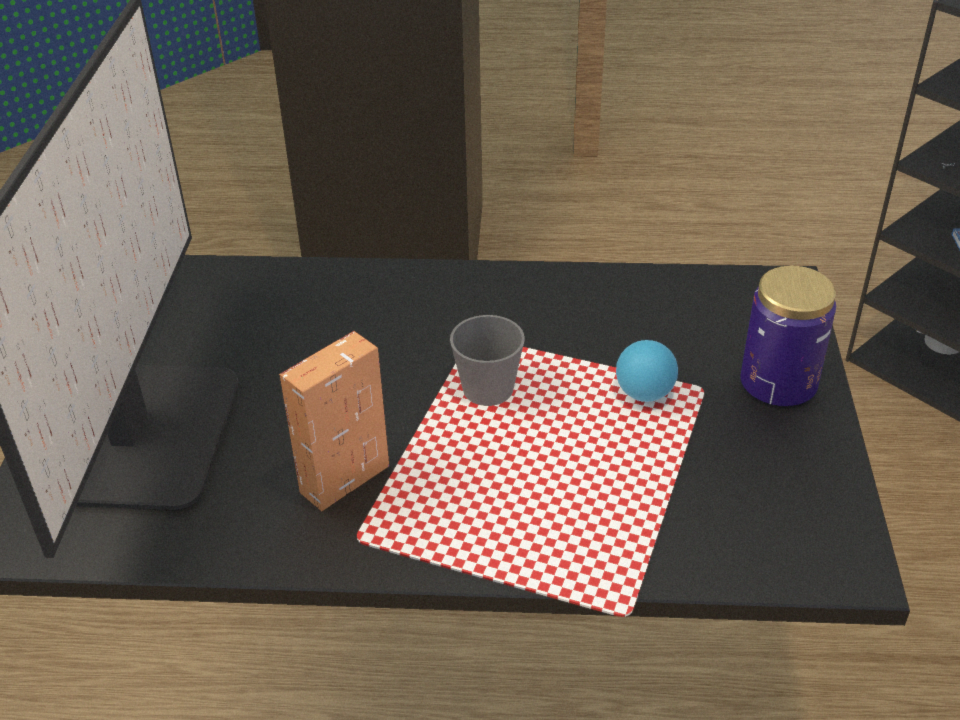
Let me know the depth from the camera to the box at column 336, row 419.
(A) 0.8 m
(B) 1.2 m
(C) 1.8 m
(B)
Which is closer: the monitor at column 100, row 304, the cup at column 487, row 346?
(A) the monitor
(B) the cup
(A)
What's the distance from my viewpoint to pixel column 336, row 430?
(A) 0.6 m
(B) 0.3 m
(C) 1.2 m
(C)
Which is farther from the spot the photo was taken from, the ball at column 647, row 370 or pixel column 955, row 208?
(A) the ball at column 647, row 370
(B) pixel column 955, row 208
(B)
